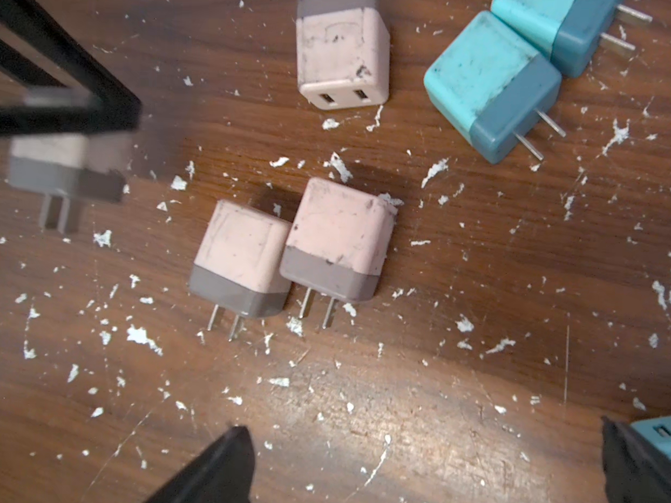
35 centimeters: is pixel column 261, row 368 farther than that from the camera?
nope
